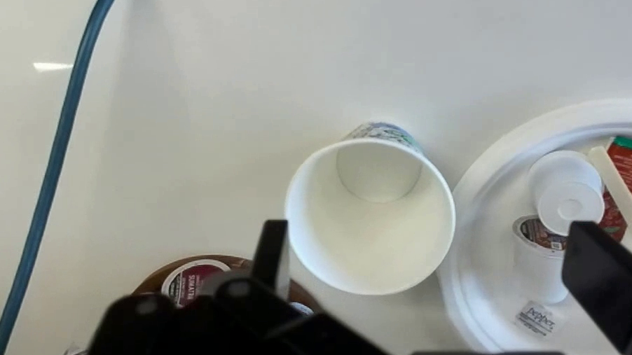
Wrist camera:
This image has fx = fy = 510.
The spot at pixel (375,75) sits 13.9 inches from the camera.
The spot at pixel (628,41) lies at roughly 12.6 inches from the camera.
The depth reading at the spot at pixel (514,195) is 14.1 inches.
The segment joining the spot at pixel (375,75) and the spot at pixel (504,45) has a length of 3.4 inches.
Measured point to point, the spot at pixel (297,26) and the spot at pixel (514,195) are 7.5 inches apart.
